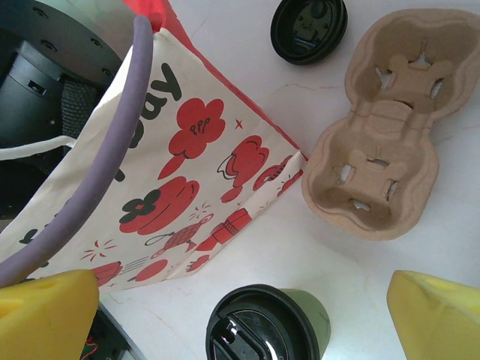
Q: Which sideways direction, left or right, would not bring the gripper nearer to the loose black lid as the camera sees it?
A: Left
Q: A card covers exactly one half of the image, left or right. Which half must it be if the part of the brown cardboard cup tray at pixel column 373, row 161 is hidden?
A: Right
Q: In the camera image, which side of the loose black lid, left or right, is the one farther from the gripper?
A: Right
